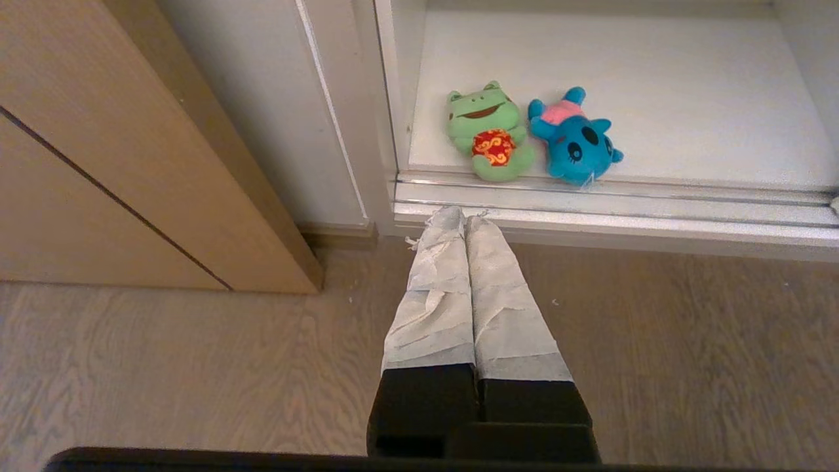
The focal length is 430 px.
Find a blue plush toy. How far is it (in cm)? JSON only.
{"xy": [584, 153], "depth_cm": 68.0}
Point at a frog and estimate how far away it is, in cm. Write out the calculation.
Pixel: (485, 130)
Endpoints: (472, 93), (506, 180)
Apparent span = sqrt((506 - 472)^2 + (180 - 93)^2) = 93 px
Real span ≈ 16.6 cm
Depth = focal length * real span / apparent span = 430 * 16.6 / 93 = 76.8 cm
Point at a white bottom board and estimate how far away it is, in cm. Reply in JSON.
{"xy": [683, 67], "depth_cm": 86.6}
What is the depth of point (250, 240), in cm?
53.5
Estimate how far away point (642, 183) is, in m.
0.764
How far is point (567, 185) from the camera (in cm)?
76.3
